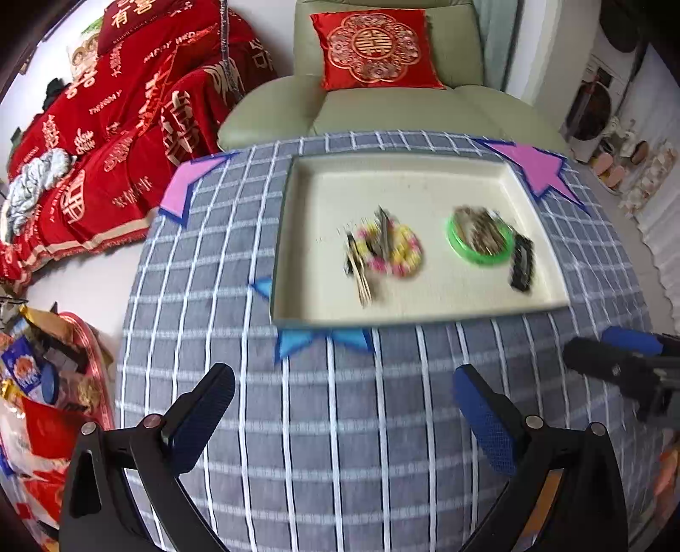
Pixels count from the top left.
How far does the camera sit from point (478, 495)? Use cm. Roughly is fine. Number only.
15

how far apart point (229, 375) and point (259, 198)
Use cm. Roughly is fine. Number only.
26

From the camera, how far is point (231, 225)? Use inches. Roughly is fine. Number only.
11

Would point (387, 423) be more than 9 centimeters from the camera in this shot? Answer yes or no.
Yes.

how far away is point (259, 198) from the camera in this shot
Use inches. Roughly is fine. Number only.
12

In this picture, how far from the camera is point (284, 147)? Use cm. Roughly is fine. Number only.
35

